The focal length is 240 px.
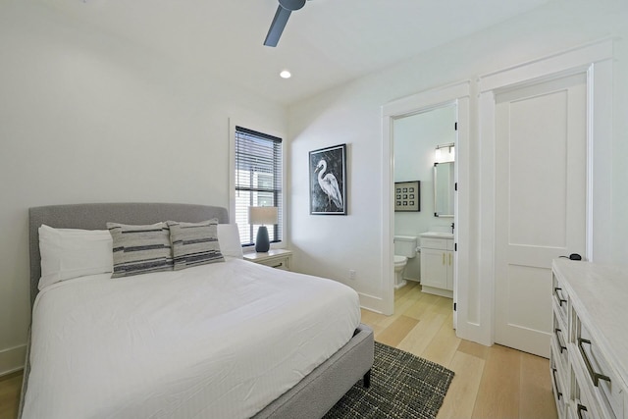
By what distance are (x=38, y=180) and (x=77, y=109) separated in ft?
2.16

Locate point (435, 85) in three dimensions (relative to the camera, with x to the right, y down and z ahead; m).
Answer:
(1.20, -1.23, 2.41)

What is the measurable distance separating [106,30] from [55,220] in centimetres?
174

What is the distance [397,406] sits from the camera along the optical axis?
1471mm

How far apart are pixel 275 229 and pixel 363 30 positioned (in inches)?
105

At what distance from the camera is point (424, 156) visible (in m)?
3.92

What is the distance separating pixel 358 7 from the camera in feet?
6.30

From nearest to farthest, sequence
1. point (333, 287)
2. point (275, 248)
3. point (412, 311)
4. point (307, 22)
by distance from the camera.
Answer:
point (333, 287)
point (307, 22)
point (412, 311)
point (275, 248)

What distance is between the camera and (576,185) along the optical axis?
182 centimetres

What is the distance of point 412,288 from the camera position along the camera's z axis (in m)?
3.66

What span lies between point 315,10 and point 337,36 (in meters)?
0.38

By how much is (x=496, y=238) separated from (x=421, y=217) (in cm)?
178

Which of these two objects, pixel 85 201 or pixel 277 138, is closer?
pixel 85 201

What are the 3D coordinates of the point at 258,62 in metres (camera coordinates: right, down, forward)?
(-0.61, -1.61, 2.67)

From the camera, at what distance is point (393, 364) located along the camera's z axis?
6.14ft

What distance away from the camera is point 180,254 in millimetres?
2064

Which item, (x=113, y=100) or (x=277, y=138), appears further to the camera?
(x=277, y=138)

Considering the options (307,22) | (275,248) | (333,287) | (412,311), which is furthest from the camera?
(275,248)

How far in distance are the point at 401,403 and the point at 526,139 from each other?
7.24 ft

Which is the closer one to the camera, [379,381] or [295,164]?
[379,381]

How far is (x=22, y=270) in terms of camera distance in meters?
1.87

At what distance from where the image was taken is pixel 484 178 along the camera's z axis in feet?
7.04

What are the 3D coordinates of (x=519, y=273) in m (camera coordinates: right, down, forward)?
(1.74, 0.54, 2.06)
